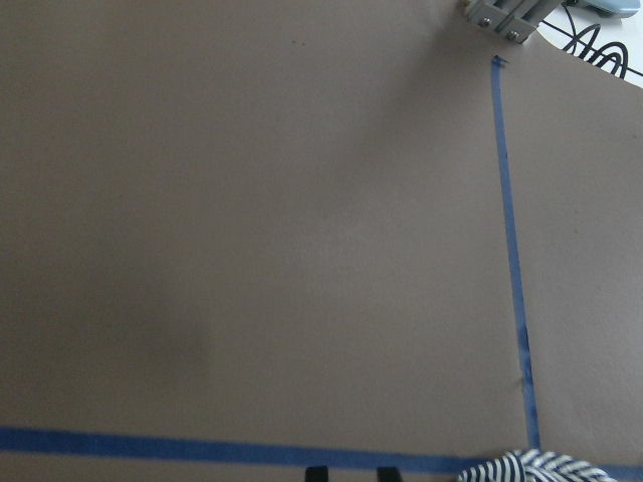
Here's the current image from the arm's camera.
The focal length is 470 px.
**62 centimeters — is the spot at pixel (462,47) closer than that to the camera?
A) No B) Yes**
B

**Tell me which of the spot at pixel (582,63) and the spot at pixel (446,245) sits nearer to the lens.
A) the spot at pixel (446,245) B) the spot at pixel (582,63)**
A

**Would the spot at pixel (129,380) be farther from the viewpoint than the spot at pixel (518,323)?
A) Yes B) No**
B

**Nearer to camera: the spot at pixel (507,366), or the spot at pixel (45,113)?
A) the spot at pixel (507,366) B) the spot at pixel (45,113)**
B

